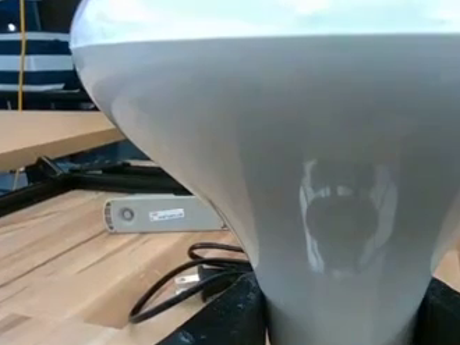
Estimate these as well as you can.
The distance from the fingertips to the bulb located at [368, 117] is 6.0 cm.
